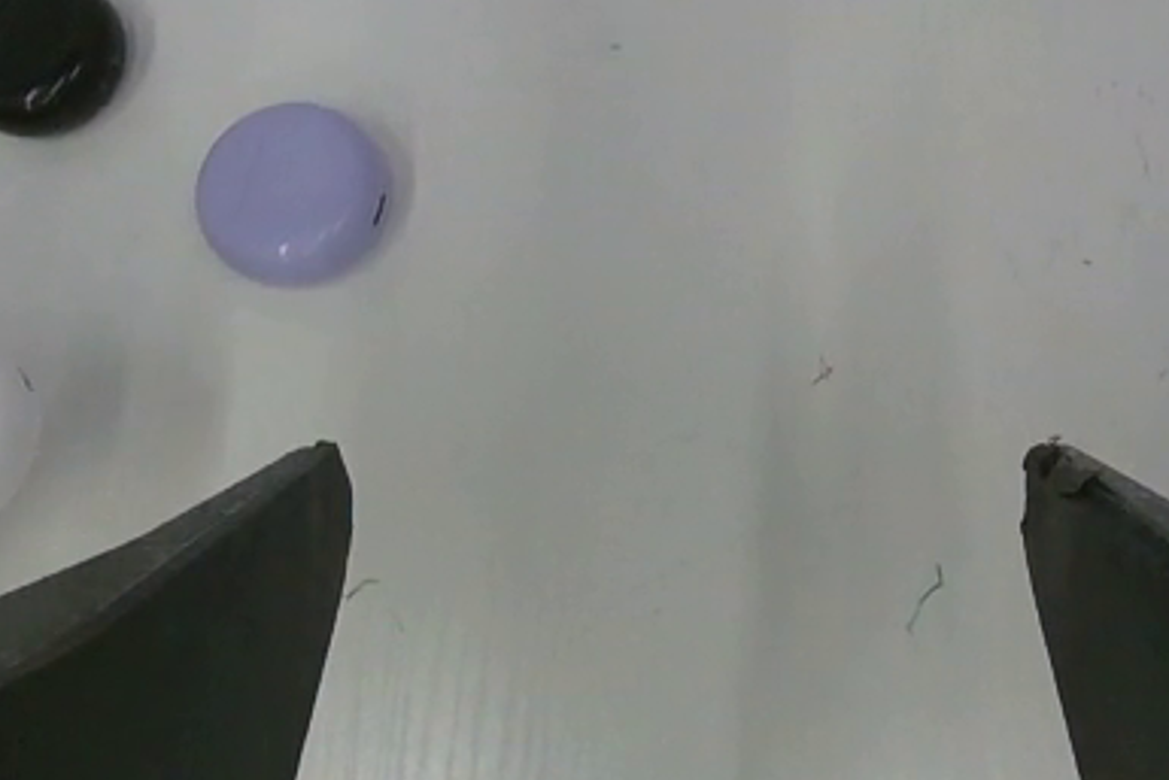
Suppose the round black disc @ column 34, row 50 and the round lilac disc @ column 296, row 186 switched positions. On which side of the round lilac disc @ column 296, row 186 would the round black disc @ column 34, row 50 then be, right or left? right
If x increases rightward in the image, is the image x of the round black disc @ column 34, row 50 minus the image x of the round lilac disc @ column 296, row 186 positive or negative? negative
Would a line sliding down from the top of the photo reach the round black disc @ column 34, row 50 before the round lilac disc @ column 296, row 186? yes
